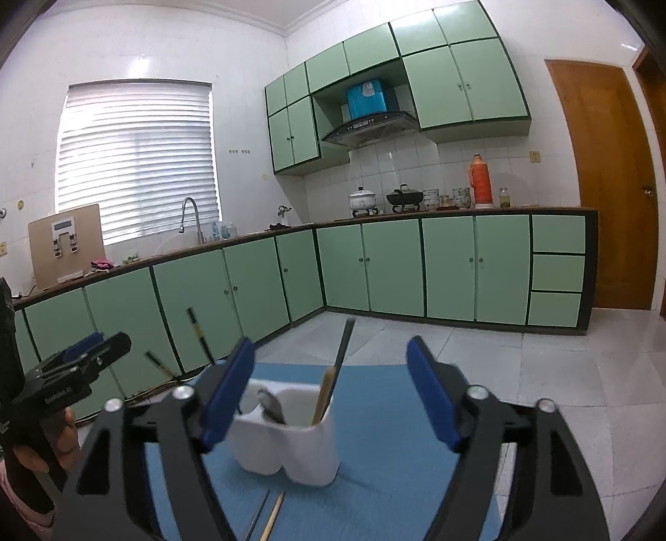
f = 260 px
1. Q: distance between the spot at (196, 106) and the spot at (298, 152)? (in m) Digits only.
1.08
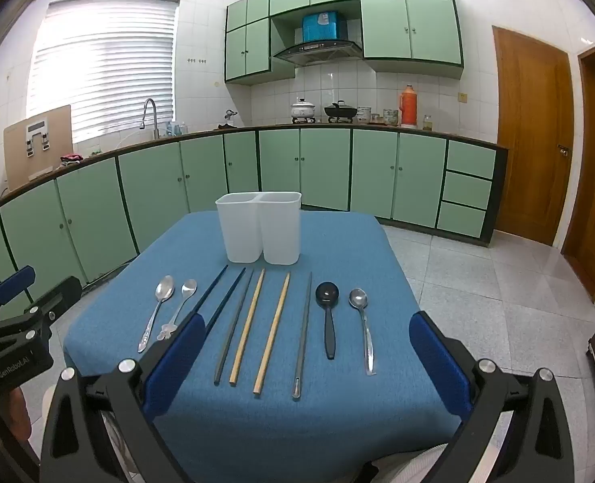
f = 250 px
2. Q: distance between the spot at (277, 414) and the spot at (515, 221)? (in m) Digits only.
2.57
